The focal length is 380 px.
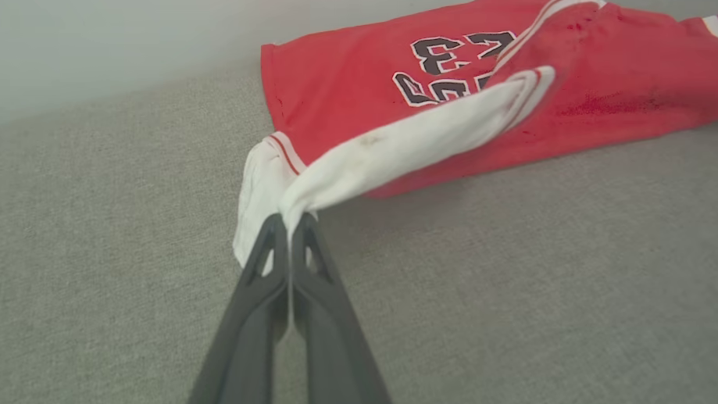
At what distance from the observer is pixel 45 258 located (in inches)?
7.67

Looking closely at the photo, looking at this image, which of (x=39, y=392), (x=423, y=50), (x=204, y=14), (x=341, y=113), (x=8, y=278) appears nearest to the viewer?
(x=39, y=392)

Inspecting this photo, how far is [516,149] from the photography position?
252 mm

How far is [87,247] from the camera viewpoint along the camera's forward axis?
0.20m

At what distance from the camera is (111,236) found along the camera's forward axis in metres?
0.21

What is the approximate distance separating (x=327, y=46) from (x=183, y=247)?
0.802 ft

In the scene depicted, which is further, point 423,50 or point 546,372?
point 423,50

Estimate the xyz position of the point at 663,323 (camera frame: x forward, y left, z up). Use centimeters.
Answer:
(19.6, -14.6, -5.8)

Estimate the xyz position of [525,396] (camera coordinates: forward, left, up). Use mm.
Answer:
(171, -71, -83)

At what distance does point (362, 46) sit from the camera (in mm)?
359

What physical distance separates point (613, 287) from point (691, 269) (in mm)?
48

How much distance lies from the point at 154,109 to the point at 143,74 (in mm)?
211

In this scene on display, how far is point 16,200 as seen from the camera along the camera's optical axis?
222 millimetres

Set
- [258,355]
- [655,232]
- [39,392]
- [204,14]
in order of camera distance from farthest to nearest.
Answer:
[204,14], [655,232], [39,392], [258,355]

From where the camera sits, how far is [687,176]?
256 millimetres

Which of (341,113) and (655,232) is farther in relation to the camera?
(341,113)

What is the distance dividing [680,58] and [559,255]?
179mm

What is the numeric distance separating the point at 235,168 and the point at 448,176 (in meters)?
0.14

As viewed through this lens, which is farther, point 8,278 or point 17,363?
point 8,278

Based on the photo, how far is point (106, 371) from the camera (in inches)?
6.32

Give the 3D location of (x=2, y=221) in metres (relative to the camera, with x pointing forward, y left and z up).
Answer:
(0.210, 0.226, -0.013)

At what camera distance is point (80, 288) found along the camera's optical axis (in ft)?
0.60

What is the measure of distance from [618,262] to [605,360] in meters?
0.06
